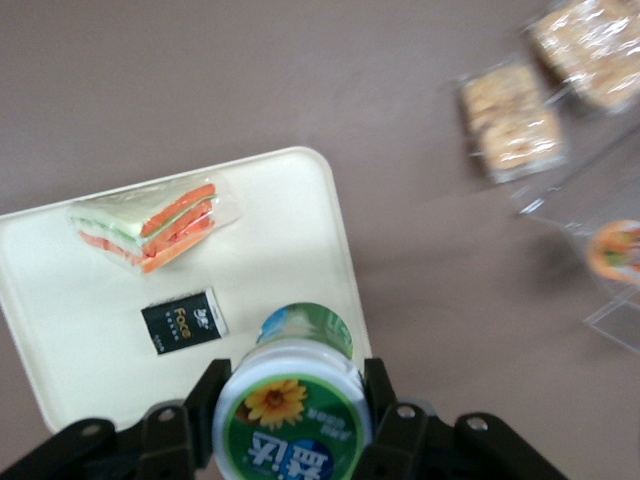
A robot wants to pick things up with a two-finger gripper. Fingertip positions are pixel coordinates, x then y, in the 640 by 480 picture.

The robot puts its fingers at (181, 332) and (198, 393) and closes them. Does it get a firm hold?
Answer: No

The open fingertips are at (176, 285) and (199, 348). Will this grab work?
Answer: Yes

